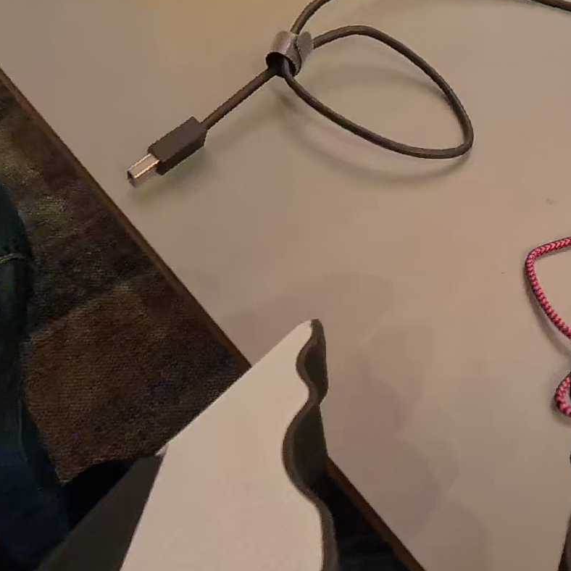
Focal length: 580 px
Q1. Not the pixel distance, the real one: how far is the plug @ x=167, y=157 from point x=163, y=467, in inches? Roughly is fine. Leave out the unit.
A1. 8

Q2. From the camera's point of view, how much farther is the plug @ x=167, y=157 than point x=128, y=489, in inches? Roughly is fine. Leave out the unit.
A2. 7

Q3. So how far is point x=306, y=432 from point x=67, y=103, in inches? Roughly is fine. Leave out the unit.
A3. 10

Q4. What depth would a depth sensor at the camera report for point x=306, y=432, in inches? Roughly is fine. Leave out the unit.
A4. 4

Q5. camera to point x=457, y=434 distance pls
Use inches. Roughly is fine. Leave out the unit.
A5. 8

